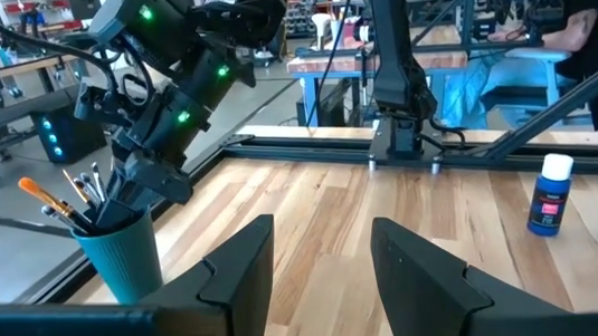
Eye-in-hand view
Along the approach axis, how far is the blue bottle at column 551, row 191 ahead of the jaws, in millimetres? Estimated 291mm.
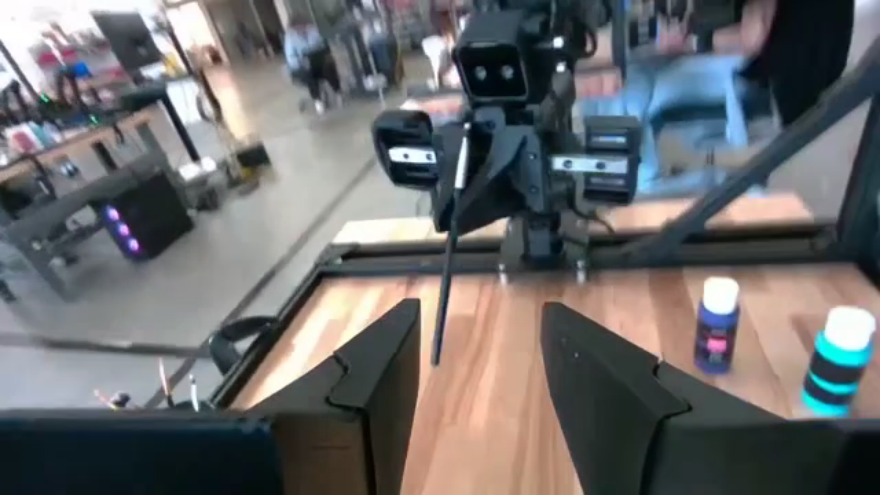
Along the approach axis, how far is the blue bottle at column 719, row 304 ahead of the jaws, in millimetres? Estimated 272mm.
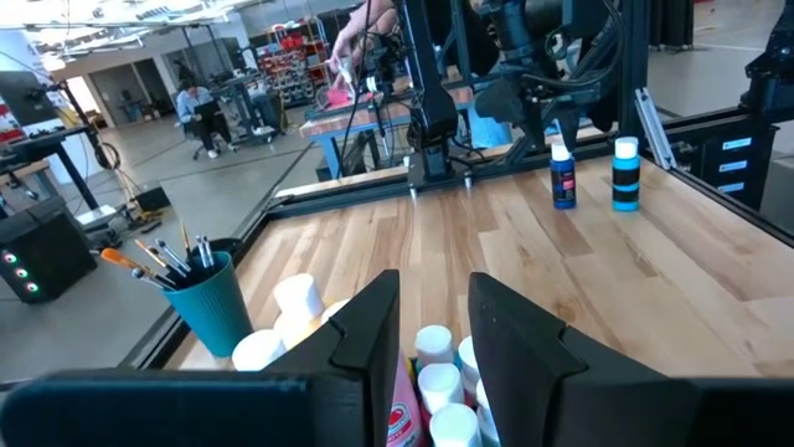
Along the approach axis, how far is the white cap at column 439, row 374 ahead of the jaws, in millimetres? Estimated 109mm.
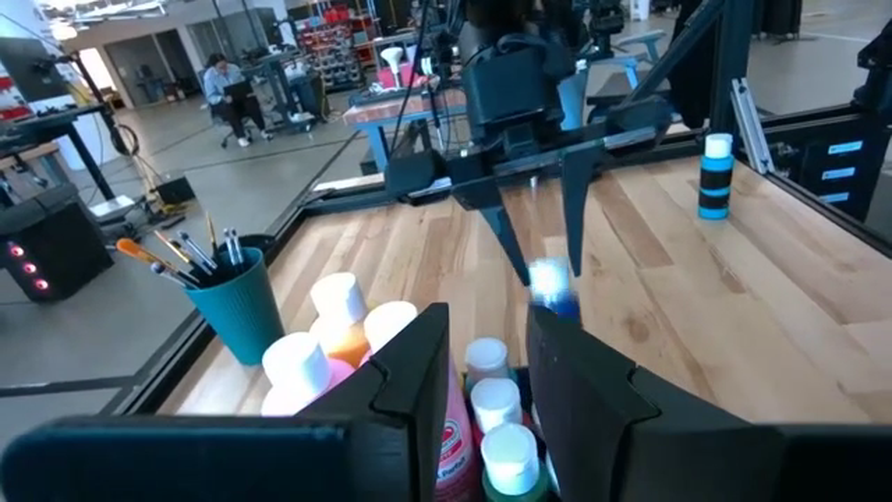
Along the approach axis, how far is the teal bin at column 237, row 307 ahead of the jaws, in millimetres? Estimated 298mm.
